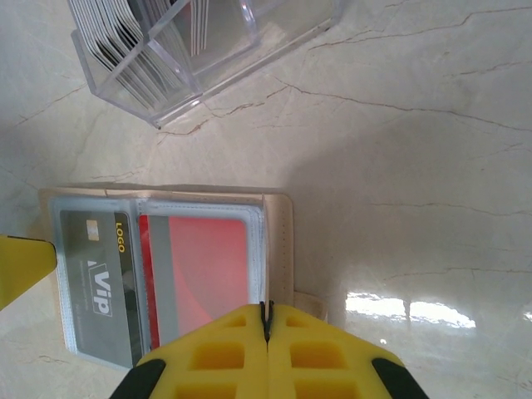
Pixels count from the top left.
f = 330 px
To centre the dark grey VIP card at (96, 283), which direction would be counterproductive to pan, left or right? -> Right
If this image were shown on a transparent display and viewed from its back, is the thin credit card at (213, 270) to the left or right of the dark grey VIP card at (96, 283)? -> Left
